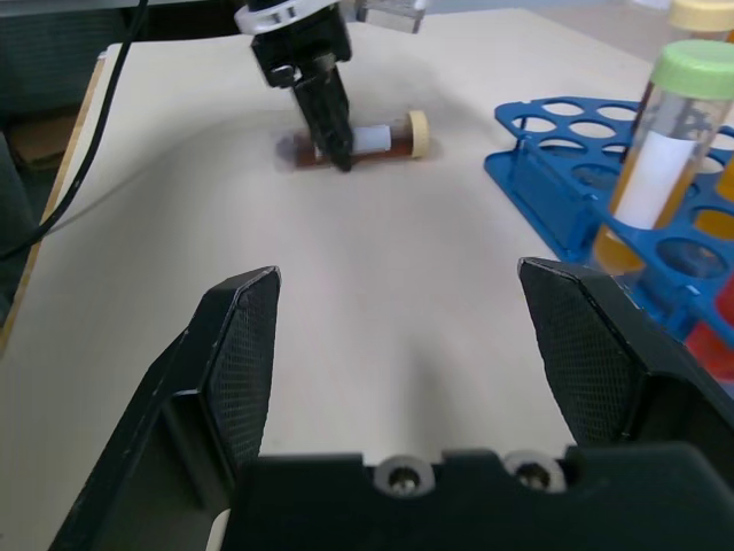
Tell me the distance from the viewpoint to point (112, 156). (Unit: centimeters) 33.8
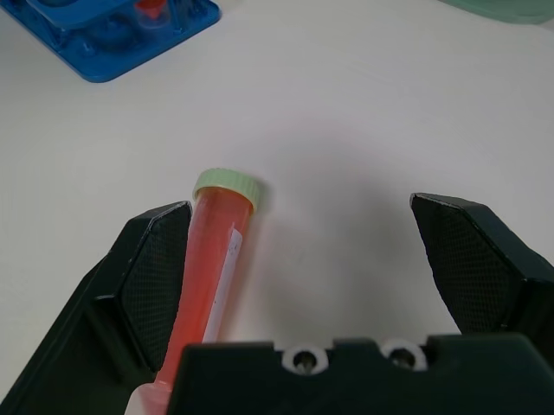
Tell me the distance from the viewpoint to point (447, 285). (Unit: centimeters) 8.3
